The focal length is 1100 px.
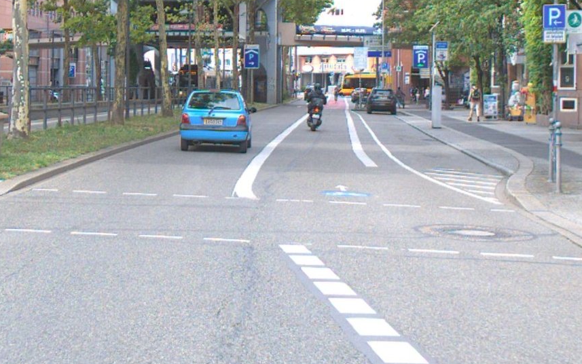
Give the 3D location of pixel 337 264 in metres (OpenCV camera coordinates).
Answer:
(0.41, 0.70, 9.96)

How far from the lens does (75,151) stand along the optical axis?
21.5 metres

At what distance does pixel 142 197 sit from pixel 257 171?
504 cm

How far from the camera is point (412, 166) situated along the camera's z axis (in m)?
22.3

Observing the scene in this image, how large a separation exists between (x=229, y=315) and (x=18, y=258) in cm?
270

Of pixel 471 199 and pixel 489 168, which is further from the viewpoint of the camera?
pixel 489 168

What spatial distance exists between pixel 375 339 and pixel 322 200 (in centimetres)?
803

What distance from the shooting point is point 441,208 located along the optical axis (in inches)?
585

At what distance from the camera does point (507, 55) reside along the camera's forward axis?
6369cm

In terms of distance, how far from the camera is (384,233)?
12142mm

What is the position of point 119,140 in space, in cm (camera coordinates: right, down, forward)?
(-403, -91, 2564)

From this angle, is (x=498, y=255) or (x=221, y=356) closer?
(x=221, y=356)

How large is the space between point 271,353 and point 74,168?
1310cm

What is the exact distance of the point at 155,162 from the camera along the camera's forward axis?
69.2 feet

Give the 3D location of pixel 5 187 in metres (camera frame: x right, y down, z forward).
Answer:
(-3.99, 0.08, 15.08)

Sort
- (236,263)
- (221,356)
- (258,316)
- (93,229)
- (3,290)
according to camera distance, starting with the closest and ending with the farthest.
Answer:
1. (221,356)
2. (258,316)
3. (3,290)
4. (236,263)
5. (93,229)

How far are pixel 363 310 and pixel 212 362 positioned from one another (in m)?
1.93

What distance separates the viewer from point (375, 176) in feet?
64.4

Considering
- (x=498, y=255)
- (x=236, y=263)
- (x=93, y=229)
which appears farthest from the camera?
(x=93, y=229)

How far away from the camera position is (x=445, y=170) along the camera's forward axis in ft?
70.9

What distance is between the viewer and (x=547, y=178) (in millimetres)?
18890

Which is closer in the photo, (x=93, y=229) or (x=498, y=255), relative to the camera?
(x=498, y=255)

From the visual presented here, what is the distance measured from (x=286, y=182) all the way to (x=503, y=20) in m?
37.7
